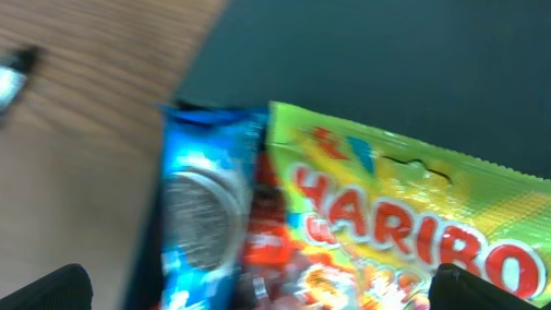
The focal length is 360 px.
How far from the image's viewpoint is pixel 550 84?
0.234 m

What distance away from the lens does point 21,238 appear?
0.276m

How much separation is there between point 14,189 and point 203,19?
0.691ft

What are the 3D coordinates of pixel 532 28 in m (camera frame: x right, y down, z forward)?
(0.167, -0.082, 0.240)

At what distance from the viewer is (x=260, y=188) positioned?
204mm

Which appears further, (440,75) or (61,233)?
(61,233)

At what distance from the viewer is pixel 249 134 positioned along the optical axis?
16.2 centimetres

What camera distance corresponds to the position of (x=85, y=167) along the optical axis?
27.5 centimetres

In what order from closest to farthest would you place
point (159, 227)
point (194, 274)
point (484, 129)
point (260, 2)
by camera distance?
point (194, 274), point (159, 227), point (484, 129), point (260, 2)

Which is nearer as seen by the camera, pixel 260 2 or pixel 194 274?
pixel 194 274

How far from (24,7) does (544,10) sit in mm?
402

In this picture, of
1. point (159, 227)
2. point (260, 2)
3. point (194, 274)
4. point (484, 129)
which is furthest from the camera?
point (260, 2)

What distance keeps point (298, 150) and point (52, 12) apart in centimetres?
26.9

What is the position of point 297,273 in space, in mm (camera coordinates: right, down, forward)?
(12, 64, 192)

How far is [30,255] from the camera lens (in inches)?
10.77

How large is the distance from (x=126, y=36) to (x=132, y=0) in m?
0.031

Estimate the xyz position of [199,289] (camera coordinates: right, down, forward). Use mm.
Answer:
(-35, 61, 157)

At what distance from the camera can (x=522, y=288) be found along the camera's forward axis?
149 mm

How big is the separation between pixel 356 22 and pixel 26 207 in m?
0.297

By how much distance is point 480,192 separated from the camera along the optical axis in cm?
14.8

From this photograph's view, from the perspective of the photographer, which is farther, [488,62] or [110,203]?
[110,203]

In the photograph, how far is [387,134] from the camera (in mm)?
155
